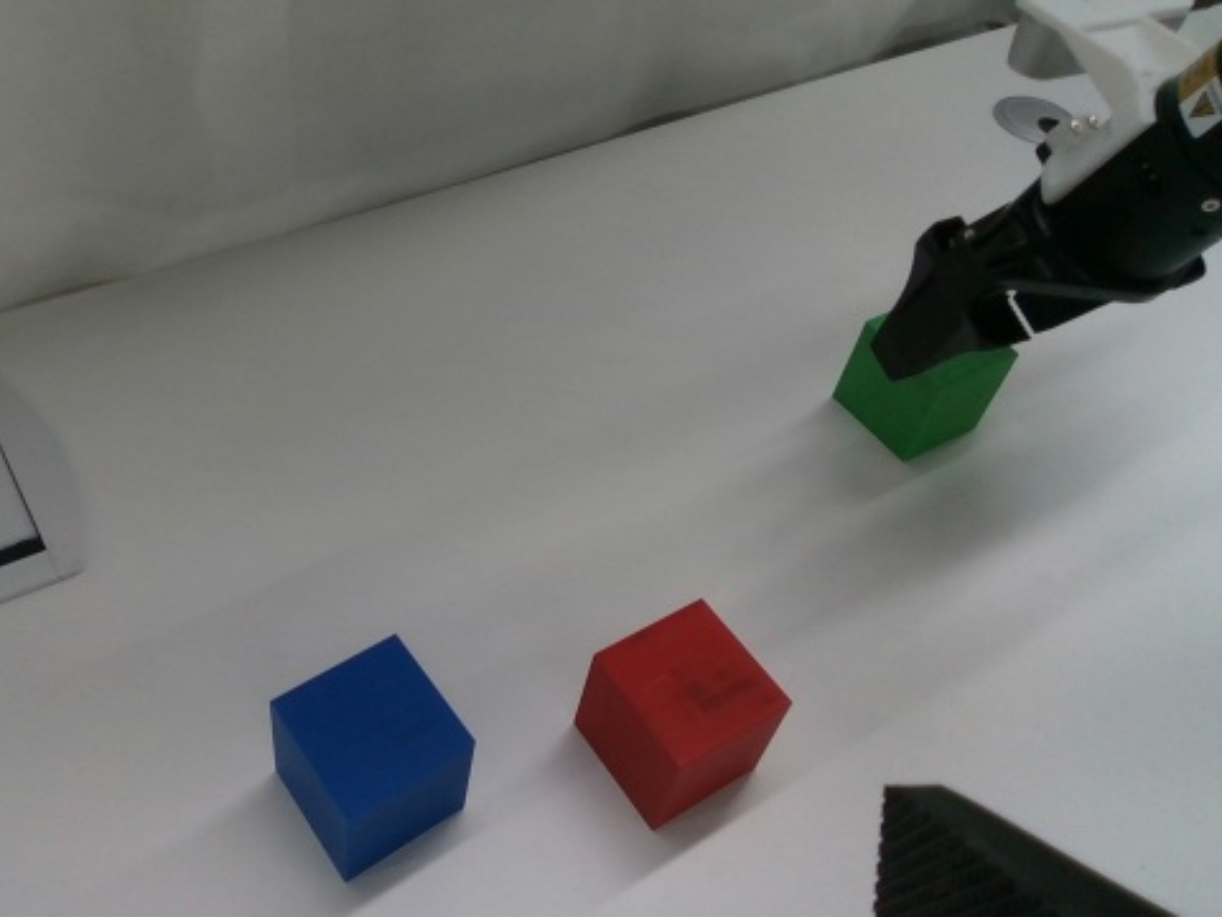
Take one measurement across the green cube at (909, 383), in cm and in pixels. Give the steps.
True size ≈ 6.0 cm
Endpoints: (851, 357), (981, 416)
Size in pixels = √((981 − 851)² + (416 − 357)²) = 143 px
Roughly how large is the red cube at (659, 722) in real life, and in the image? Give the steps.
True size ≈ 6.6 cm
Endpoints: (605, 763), (753, 654)
Size in pixels = √((753 − 605)² + (763 − 654)²) = 184 px
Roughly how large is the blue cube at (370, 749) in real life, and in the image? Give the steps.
True size ≈ 6.3 cm
Endpoints: (322, 674), (422, 831)
Size in pixels = √((422 − 322)² + (831 − 674)²) = 186 px
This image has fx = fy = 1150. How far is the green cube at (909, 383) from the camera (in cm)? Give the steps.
Depth = focal length × true size ÷ size in pixels = 1150 × 6.0 ÷ 143 = 48.3 cm
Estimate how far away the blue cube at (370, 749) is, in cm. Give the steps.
Depth = focal length × true size ÷ size in pixels = 1150 × 6.3 ÷ 186 = 39.0 cm
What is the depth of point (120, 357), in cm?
53.5
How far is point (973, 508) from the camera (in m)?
0.487
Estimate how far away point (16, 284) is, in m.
0.548
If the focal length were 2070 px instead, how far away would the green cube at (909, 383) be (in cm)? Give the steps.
Depth = focal length × true size ÷ size in pixels = 2070 × 6.0 ÷ 143 = 86.9 cm
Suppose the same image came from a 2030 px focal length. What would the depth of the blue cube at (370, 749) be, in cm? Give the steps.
Depth = focal length × true size ÷ size in pixels = 2030 × 6.3 ÷ 186 = 68.8 cm
